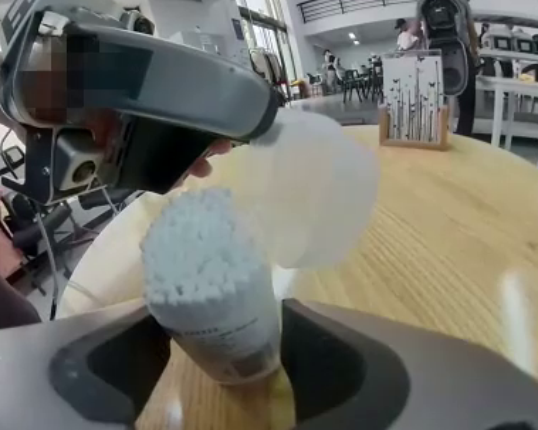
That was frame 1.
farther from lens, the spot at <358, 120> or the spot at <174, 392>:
the spot at <358, 120>
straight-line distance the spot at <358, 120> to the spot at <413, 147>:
319.0 cm
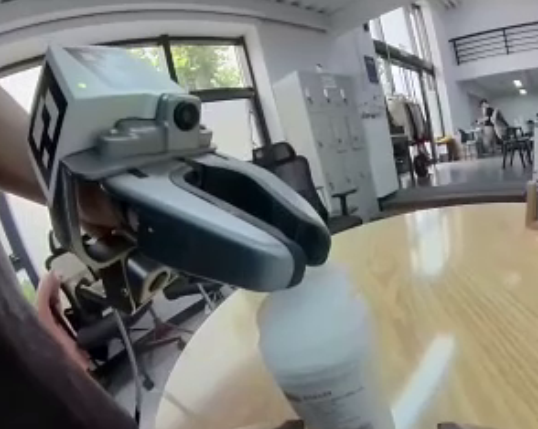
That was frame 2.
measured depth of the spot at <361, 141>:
340.6 cm
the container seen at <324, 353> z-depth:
8.7 cm
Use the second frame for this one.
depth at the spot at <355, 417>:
8.8 cm
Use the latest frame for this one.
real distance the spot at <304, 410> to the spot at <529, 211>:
38.1 cm
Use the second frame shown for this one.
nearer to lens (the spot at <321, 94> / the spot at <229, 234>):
the spot at <229, 234>
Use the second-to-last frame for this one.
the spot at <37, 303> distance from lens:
105.4 cm
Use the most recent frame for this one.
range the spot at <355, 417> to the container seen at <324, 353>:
3.6 cm
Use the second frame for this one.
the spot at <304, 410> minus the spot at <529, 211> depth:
-17.0 cm
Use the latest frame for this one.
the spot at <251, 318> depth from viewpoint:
30.6 cm
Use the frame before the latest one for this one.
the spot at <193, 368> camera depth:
10.1 cm
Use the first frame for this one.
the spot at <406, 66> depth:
26.5 cm
